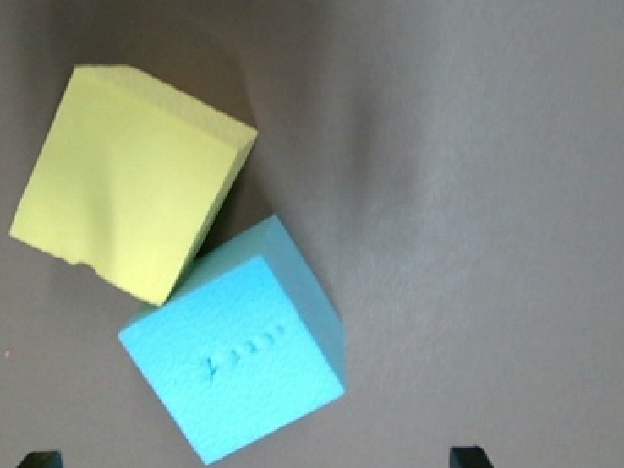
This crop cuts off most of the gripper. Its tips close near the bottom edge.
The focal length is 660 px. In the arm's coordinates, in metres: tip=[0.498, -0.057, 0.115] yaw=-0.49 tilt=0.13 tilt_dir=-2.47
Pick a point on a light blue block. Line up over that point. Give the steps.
Light blue block: pixel (239, 353)
Going straight down, the gripper lands at: (277, 352)
Offset right in the image ≈ -0.013 m
Offset up in the image ≈ 0.000 m
Image right, in the arm's axes = (cos(yaw), sin(yaw)) = (cos(-0.49), sin(-0.49)) = (0.882, -0.471)
Image up, in the arm's axes = (-sin(yaw), cos(yaw)) = (0.471, 0.882)
Move = offset right · image right + offset up · image up = -0.013 · (0.882, -0.471) + 0.000 · (0.471, 0.882) = (-0.011, 0.006) m
Goal = tip + move = (0.498, -0.057) + (-0.011, 0.006) = (0.487, -0.051) m
Distance to move = √((-0.011)² + 0.006²) = 0.013 m
Already lined up (within 0.02 m)? 0.013 < 0.02, so yes
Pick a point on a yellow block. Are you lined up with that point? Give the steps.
Yellow block: pixel (137, 166)
Going straight down, the gripper lands at: (277, 352)
Offset right in the image ≈ -0.044 m
Offset up in the image ≈ 0.065 m
Image right, in the arm's axes = (cos(yaw), sin(yaw)) = (cos(-0.49), sin(-0.49)) = (0.882, -0.471)
Image up, in the arm's axes = (-sin(yaw), cos(yaw)) = (0.471, 0.882)
Move = offset right · image right + offset up · image up = -0.044 · (0.882, -0.471) + 0.065 · (0.471, 0.882) = (-0.008, 0.078) m
Goal = tip + move = (0.498, -0.057) + (-0.008, 0.078) = (0.490, 0.021) m
Distance to move = √((-0.008)² + 0.078²) = 0.078 m
Lined up (within 0.02 m)? 0.078 ≥ 0.02, so no
